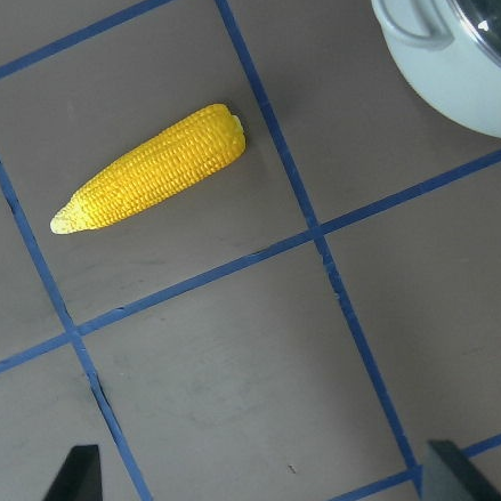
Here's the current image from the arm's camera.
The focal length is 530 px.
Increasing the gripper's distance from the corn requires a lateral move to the right.
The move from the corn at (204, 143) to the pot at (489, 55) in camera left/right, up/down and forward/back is 17.6 cm to the right, 3.1 cm up and 10.0 cm back.
